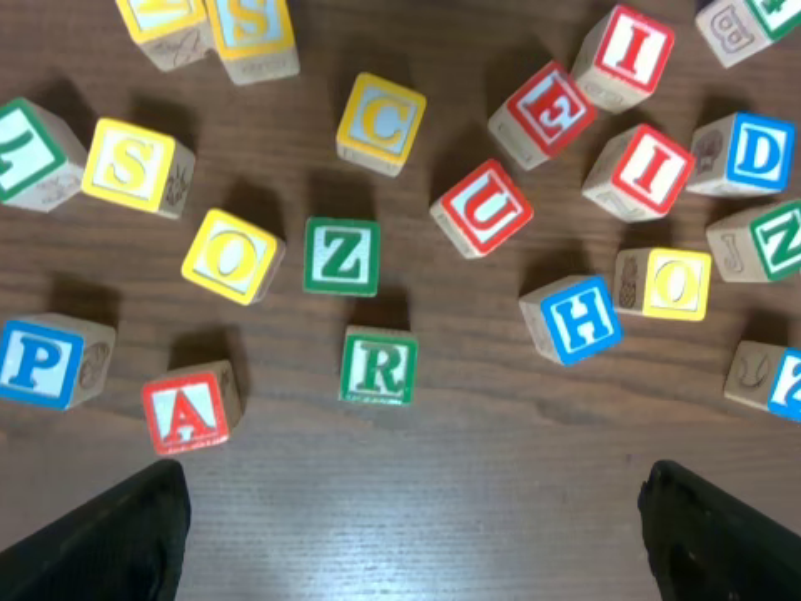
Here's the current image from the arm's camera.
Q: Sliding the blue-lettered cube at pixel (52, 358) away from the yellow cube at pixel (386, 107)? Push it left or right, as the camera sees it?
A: left
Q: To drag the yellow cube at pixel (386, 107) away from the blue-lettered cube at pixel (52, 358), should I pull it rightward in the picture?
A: yes
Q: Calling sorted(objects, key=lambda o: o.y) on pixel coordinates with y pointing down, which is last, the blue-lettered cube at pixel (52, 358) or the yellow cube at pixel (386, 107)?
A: the blue-lettered cube
